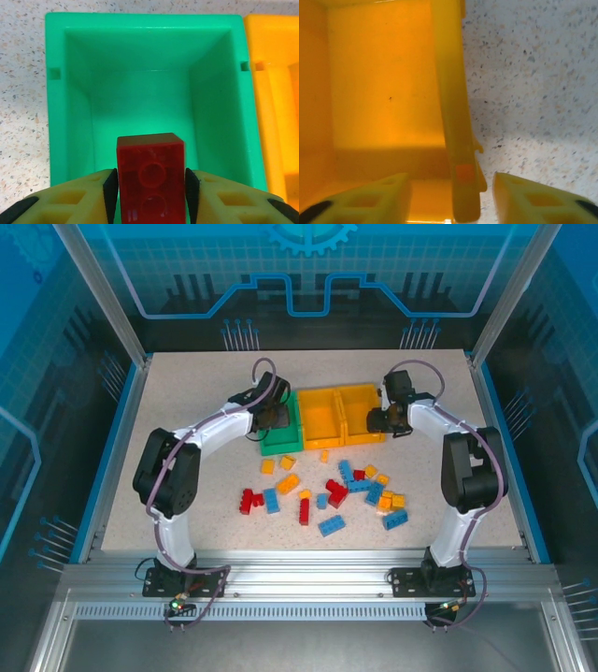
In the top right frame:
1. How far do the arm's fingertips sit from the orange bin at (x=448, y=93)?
The gap is 4.7 centimetres.
